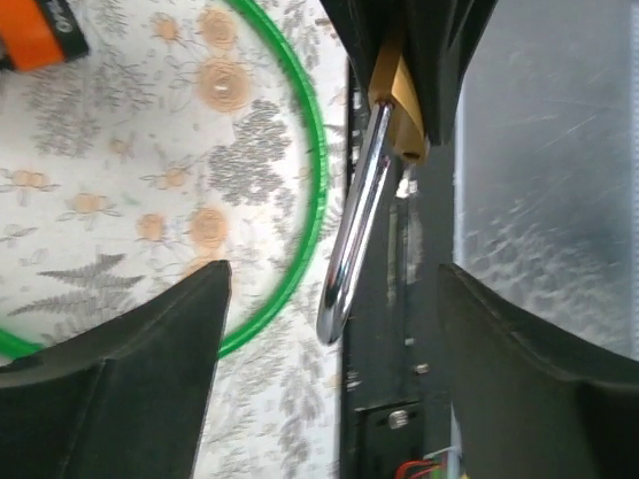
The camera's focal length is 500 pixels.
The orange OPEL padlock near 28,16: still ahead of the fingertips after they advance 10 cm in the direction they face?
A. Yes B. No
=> A. Yes
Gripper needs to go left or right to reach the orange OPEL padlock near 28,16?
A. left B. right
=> A. left
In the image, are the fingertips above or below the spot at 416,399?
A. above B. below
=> A. above
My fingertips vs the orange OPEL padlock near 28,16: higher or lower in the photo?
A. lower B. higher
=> A. lower
